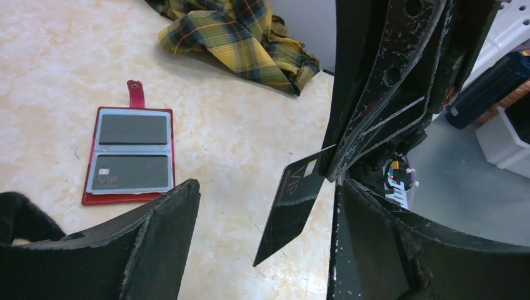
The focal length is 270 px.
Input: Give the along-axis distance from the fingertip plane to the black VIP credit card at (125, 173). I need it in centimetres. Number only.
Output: 11.5
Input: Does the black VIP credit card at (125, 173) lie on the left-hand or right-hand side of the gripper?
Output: left
